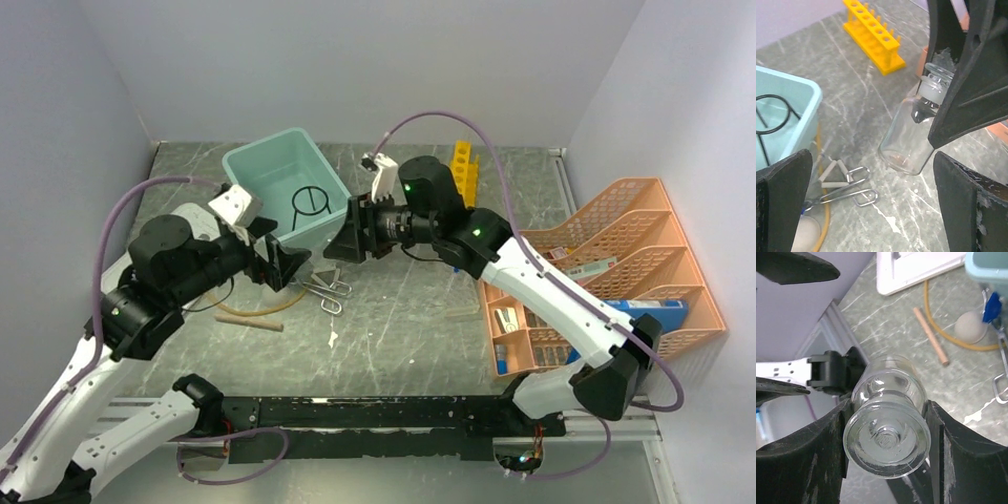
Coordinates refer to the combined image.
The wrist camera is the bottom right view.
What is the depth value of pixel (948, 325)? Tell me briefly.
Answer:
About 45.6cm from the camera.
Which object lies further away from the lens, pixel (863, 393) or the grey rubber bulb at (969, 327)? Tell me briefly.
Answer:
I think the grey rubber bulb at (969, 327).
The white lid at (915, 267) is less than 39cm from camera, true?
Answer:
nope
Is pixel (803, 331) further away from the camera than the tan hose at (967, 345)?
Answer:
yep
